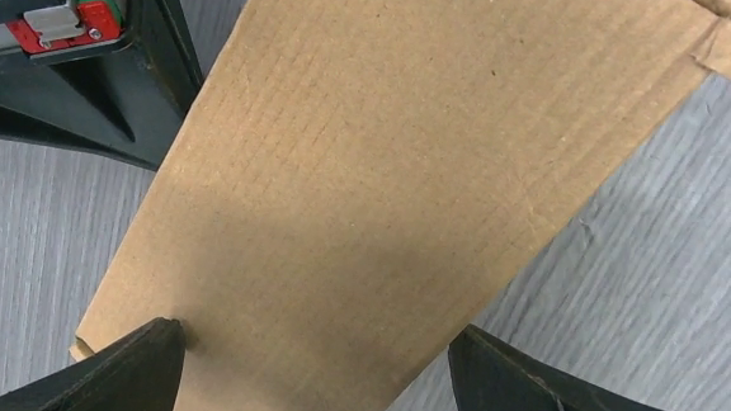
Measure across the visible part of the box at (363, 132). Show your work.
Actual size ≈ 8.6 cm
Edges: (244, 11), (509, 280)
Size in the image = √((509 − 244)² + (280 − 11)²) = 378 px
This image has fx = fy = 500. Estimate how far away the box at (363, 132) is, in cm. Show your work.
Depth = focal length × actual size / size in the image = 500 × 8.6 / 378 = 11.4 cm
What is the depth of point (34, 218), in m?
0.235
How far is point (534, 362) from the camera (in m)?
0.110
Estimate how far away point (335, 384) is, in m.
0.134
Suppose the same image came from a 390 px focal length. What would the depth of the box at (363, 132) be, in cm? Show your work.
Depth = focal length × actual size / size in the image = 390 × 8.6 / 378 = 8.9 cm
